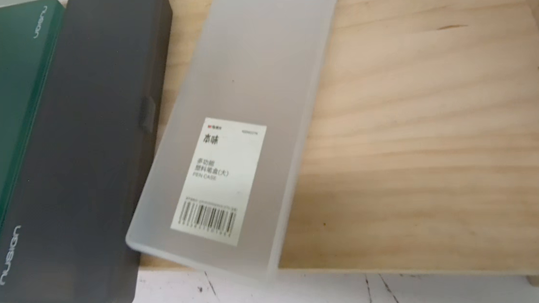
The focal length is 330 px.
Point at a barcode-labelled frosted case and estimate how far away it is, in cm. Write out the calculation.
Position in the image: (236, 95)
Edges: (187, 72), (315, 101)
Apparent size = sqrt((315 - 187)^2 + (101 - 72)^2) = 131 px
Actual size ≈ 7.0 cm
Distance = focal length * actual size / apparent size = 330 * 7.0 / 131 = 17.6 cm
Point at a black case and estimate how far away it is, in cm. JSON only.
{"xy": [85, 146], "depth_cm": 17.6}
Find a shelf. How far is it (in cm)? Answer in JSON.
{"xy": [441, 121], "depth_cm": 16.6}
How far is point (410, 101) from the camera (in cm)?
17.3
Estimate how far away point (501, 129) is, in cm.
15.8
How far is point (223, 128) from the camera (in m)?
0.162
